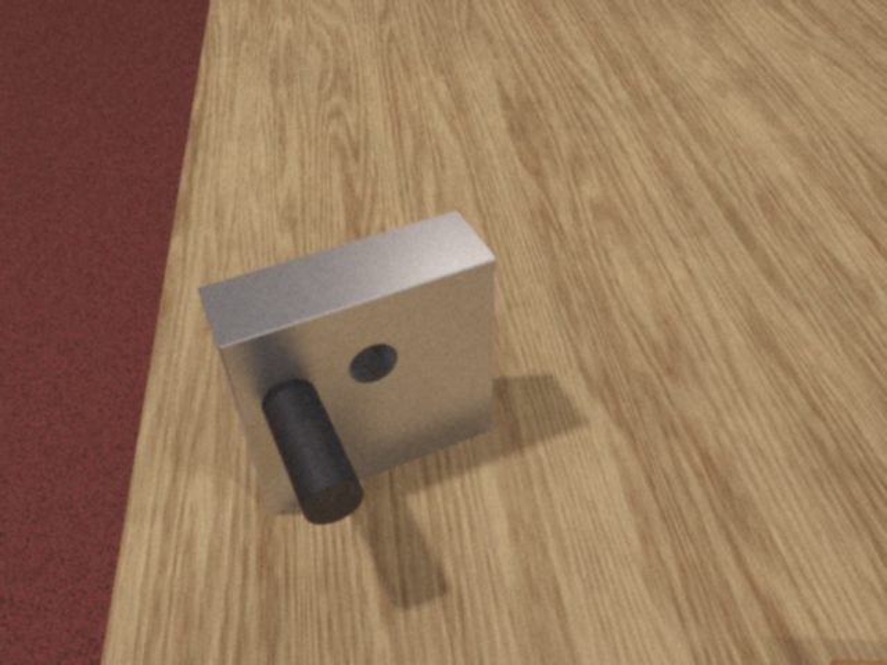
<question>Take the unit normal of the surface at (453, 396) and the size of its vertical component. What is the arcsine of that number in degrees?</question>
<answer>0°</answer>
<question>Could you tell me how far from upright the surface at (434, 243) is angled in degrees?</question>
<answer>90°</answer>
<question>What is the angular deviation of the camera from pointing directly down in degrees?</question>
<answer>46°</answer>
